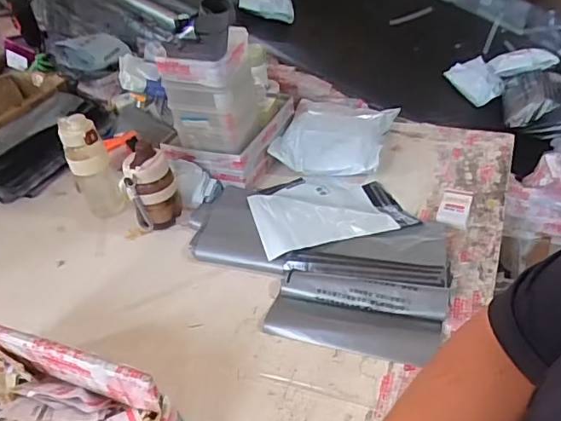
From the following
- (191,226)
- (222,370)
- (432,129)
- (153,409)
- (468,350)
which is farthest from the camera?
(432,129)

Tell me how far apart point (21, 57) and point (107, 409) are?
55.26 inches

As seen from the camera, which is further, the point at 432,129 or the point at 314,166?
the point at 432,129

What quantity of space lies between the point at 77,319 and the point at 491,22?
1850 mm

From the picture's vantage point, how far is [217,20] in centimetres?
79.9

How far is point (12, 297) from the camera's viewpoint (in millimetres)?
905

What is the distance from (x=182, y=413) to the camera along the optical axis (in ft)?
2.314

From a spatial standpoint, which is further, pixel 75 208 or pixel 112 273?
pixel 75 208

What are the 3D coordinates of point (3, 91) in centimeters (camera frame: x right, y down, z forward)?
(-82.1, -35.3, 150.6)

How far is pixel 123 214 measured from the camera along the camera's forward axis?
1080mm

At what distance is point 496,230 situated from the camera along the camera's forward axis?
94.8cm

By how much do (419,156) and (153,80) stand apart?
0.716 meters

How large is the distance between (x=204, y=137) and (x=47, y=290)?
41.5cm

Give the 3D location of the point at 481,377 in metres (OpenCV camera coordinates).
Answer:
(0.152, 0.127, 0.382)

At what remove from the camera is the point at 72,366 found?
2.138 ft

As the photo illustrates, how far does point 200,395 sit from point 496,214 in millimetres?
646

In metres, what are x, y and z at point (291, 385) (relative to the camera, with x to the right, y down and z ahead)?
(0.015, 0.251, 0.722)

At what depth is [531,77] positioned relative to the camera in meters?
1.665

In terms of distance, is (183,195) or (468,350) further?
(183,195)

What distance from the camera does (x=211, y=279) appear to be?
0.904 meters

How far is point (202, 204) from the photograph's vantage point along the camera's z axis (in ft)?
3.447

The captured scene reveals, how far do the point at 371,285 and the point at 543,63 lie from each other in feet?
4.211

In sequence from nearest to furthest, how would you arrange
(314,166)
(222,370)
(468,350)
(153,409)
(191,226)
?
(468,350), (153,409), (222,370), (191,226), (314,166)
